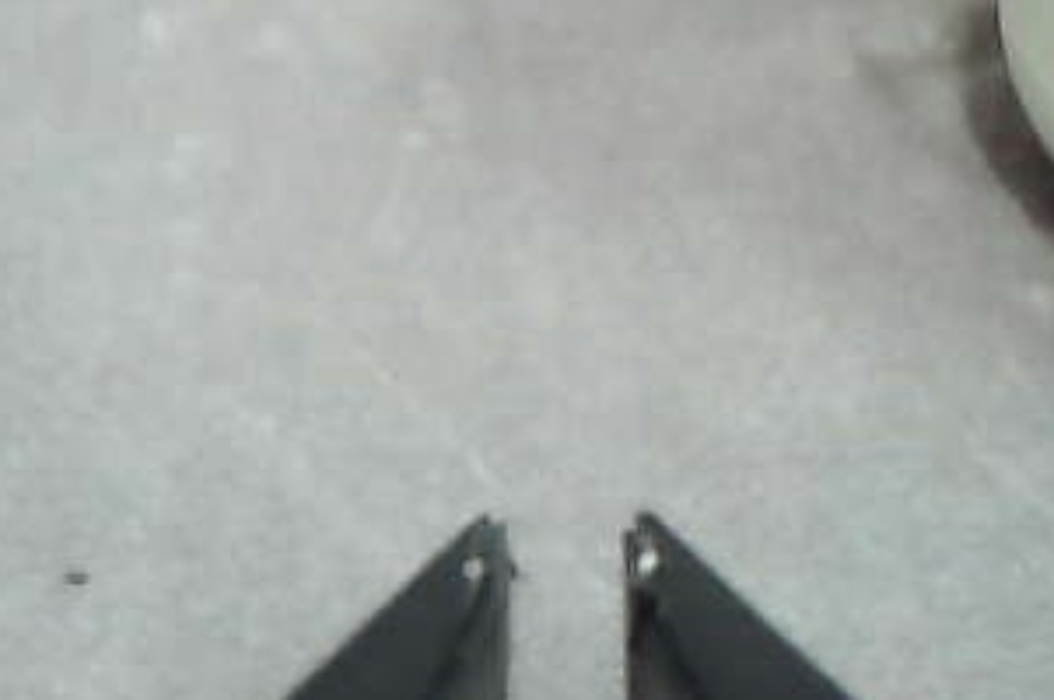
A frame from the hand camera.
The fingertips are 10 cm off the table.
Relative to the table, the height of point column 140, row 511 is 0 cm.
